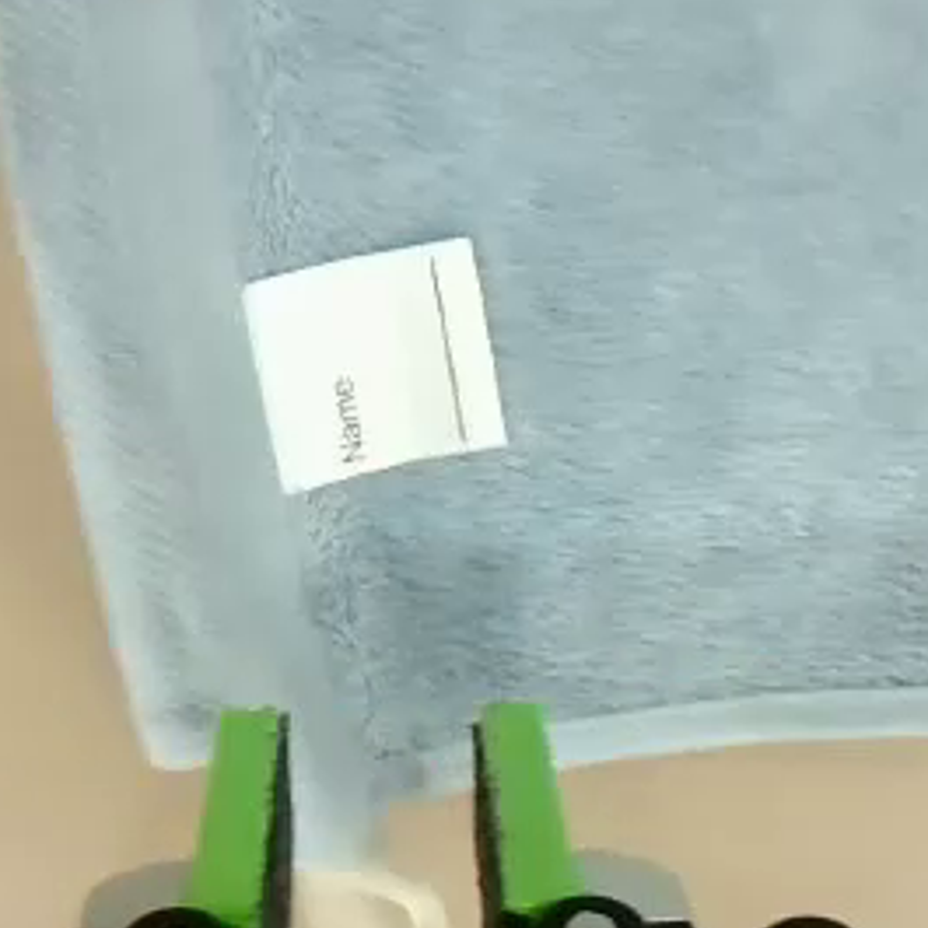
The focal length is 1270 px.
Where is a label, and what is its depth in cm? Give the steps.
Pixel: (376, 362)
Edges: (259, 390), (488, 339)
Span in pixels = √((488 - 259)² + (390 - 339)²) = 235 px
Physical span ≈ 3.5 cm
Depth = focal length × physical span / span in pixels = 1270 × 3.5 / 235 = 18.9 cm
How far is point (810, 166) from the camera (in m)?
0.175
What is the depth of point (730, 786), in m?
0.204
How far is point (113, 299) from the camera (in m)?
0.188
